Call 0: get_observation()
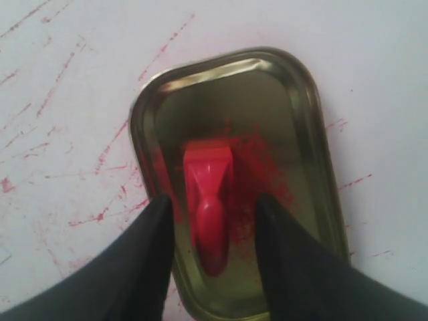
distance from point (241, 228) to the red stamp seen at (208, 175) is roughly 5.3 centimetres
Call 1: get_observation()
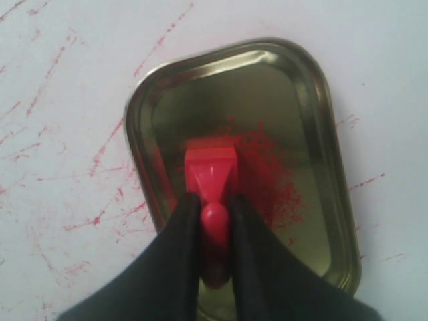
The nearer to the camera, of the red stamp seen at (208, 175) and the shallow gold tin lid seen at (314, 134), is the red stamp.
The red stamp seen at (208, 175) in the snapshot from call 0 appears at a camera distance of 11.7 centimetres.
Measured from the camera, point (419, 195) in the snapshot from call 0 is 16.1 centimetres away.
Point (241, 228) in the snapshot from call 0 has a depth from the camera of 15.8 centimetres.
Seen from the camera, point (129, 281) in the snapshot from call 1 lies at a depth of 6.8 centimetres.
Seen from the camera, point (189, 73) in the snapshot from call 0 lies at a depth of 14.1 centimetres.
